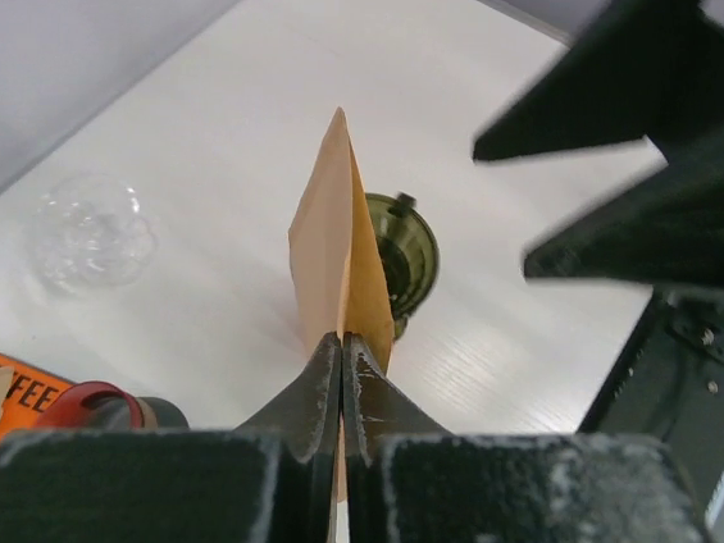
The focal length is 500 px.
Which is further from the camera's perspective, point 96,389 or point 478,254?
point 478,254

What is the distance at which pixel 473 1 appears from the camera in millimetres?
772

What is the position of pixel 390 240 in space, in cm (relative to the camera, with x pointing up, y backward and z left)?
(2.5, -40.0, -2.2)

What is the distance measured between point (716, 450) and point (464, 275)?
0.304m

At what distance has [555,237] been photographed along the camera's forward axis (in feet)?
0.532

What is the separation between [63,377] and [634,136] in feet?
1.804

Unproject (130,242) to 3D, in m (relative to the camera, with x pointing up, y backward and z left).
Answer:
(0.034, -0.582, 0.274)

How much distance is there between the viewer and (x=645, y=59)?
7.67 inches

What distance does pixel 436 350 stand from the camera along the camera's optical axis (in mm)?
539

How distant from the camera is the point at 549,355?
54.1cm

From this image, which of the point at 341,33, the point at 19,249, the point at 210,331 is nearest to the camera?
the point at 210,331

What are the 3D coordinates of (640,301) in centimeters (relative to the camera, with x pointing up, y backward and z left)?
(-3.4, -57.2, -31.5)

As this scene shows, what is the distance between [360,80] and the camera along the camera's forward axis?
2.294 ft

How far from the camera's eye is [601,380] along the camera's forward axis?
53.1cm

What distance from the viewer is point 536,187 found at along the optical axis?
24.87 inches

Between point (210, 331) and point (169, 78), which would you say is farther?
point (169, 78)

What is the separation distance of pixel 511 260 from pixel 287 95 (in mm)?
371

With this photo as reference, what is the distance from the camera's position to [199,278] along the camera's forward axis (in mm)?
566

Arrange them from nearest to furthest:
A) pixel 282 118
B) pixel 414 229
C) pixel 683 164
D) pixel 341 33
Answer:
pixel 683 164
pixel 414 229
pixel 282 118
pixel 341 33

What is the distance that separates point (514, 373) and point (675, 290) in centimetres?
38.4

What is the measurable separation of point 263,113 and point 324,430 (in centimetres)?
64.9

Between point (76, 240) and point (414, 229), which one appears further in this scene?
point (76, 240)

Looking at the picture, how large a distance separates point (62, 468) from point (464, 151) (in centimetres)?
66.0
